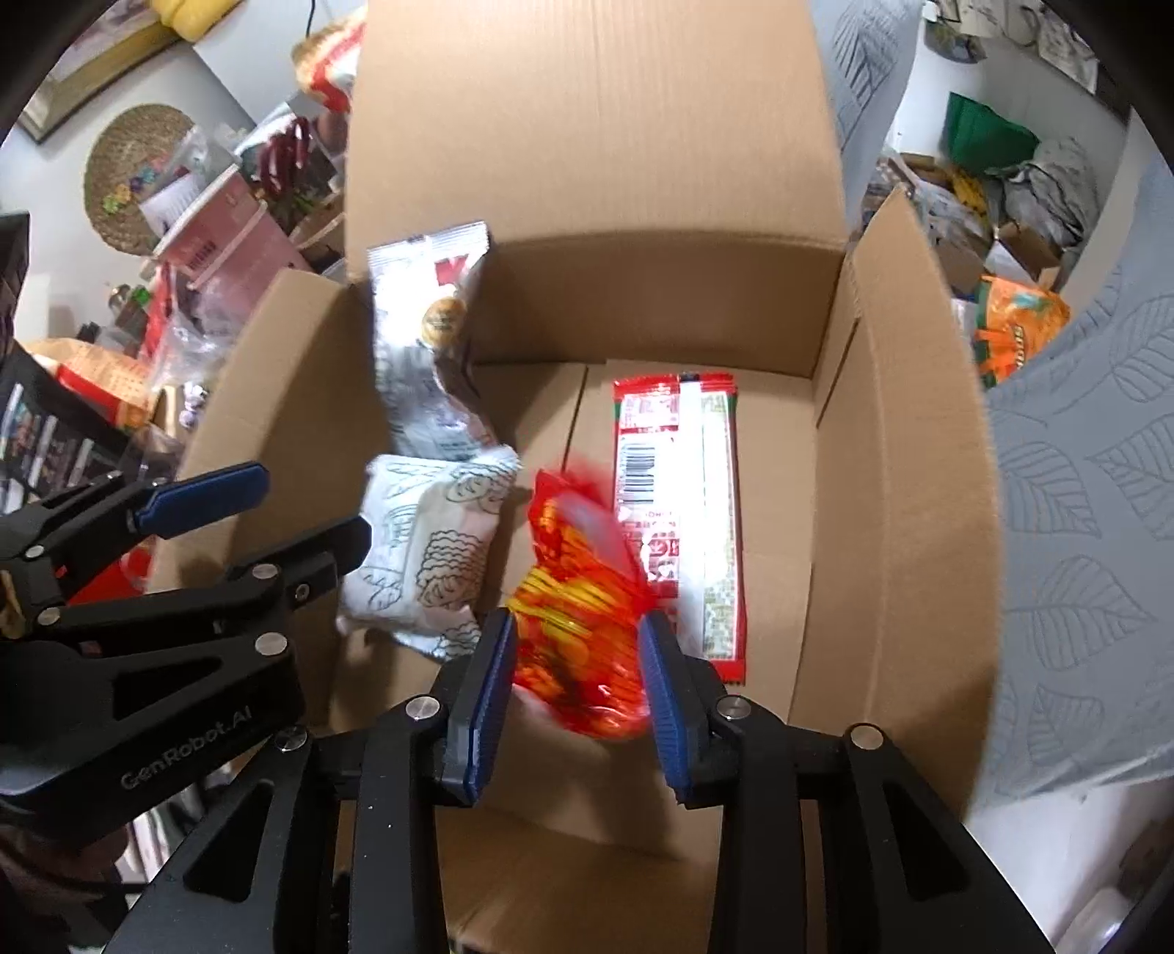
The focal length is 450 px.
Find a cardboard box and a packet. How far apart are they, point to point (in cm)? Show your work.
Cardboard box: at (646, 157), depth ≈ 12.8 cm
Packet: at (580, 604), depth ≈ 13.8 cm
Difference across the image ≈ 15.9 cm
Depth difference = 13.8 − 12.8 = 1.0 cm
Straight-line distance = √(difference across the image² + depth difference²) = √(15.9² + 1.0²) = 15.9 cm
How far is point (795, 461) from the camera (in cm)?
18.5
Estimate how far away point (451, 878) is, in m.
0.107
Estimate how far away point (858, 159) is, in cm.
21.0
